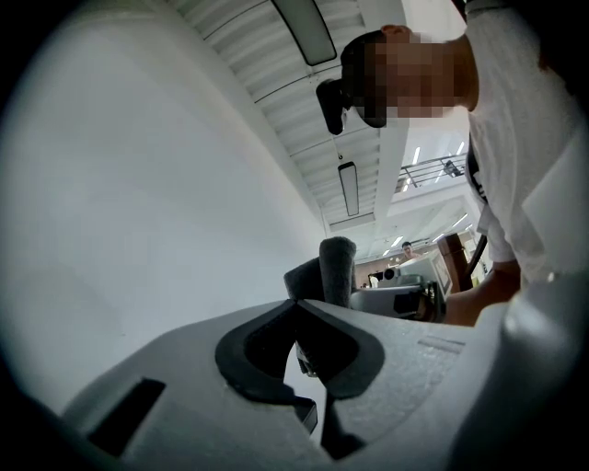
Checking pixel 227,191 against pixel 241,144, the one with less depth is pixel 227,191.
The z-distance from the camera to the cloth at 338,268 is 12 centimetres.
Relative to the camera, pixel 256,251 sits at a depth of 55 centimetres.
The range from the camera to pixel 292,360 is 54 centimetres.
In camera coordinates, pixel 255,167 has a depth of 69 centimetres.
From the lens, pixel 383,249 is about 607 centimetres away.
